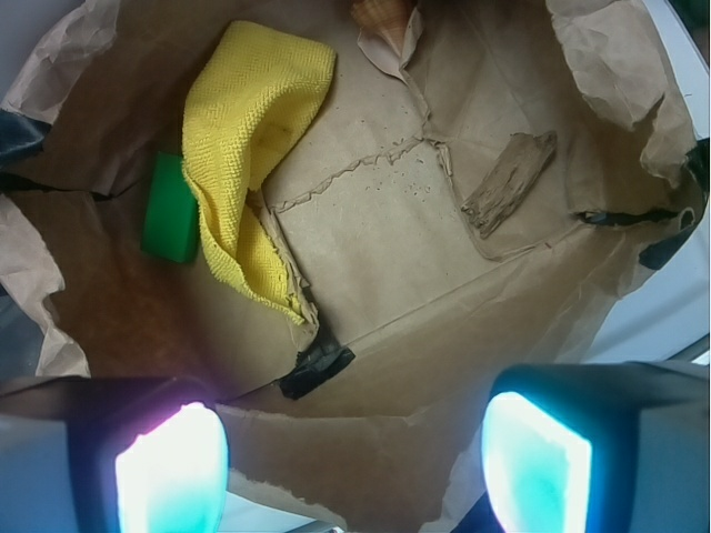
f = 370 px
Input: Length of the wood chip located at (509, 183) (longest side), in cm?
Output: Around 6.5 centimetres
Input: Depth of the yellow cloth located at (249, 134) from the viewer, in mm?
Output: Around 184 millimetres
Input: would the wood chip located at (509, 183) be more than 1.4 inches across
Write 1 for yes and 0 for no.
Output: 0
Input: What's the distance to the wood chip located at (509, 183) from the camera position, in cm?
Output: Around 20.4 centimetres
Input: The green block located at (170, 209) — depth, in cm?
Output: Around 21.3 centimetres
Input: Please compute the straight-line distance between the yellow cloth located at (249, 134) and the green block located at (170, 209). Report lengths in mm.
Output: Around 69 millimetres
